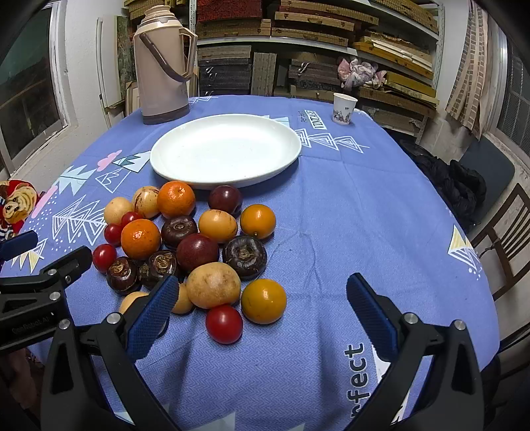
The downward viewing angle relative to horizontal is 46 deg.
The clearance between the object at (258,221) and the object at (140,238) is 0.08 metres.
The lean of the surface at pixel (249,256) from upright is 84 deg.
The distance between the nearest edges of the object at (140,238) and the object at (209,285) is 0.06 metres.
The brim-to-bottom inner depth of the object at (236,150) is 0.03 metres.
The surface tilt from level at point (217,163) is 0 deg.
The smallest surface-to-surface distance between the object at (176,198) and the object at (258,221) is 0.06 metres.
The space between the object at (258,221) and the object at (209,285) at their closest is 0.05 metres.
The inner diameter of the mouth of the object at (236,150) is 0.25 metres.
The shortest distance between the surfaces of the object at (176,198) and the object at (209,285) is 0.09 metres.
